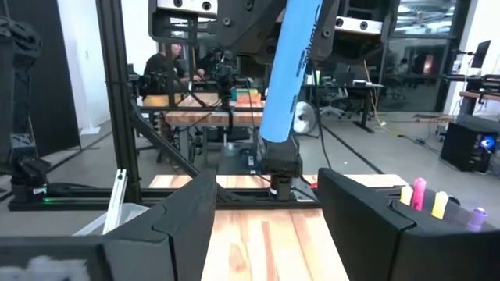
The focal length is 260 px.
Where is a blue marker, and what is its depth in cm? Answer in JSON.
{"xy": [291, 38], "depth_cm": 12.1}
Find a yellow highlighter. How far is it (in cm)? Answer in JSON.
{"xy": [441, 196], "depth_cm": 45.1}
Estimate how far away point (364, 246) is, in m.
0.074
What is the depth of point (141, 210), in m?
0.583
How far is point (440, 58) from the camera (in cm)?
473.2
